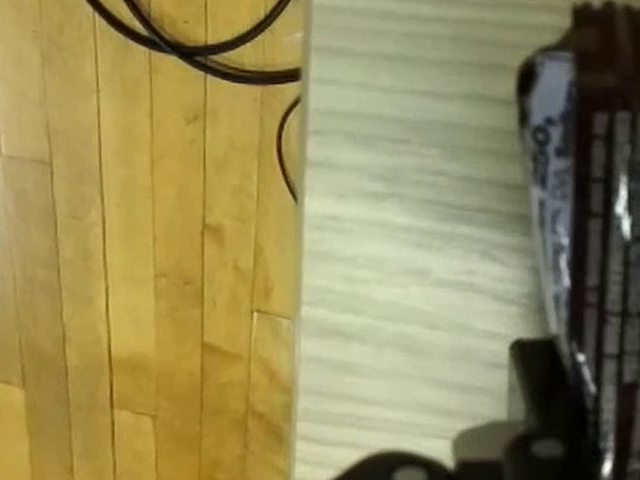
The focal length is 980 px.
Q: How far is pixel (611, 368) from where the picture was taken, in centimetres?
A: approximately 13.1 cm
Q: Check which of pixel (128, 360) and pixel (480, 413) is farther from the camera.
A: pixel (128, 360)
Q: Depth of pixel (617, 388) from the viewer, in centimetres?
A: approximately 13.2 cm
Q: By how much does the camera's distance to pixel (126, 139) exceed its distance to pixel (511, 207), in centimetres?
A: approximately 91.0 cm
